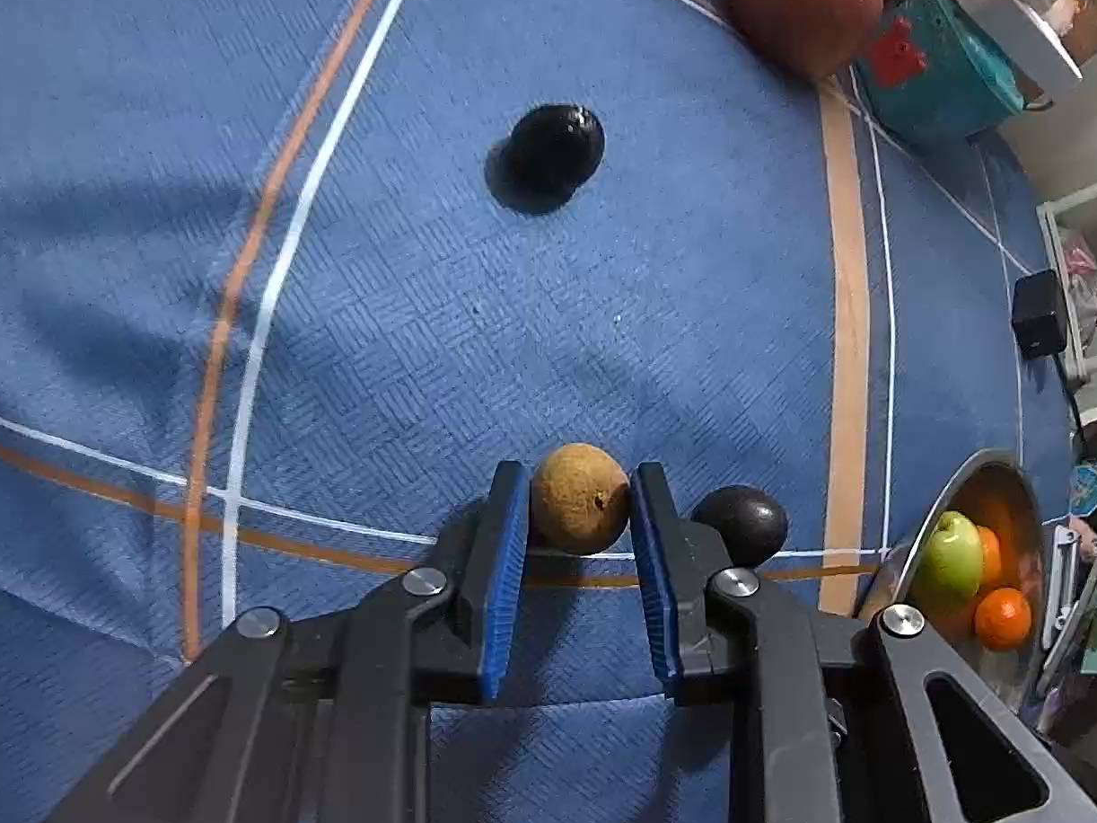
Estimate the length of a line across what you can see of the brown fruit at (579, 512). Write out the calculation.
Physical size: about 2.7 cm
Edge pixels: (578, 556), (581, 443)
Apparent size = sqrt((581 - 578)^2 + (556 - 443)^2) = 113 px
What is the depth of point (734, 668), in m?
0.06
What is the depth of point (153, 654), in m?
0.08
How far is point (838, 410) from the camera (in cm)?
19.4
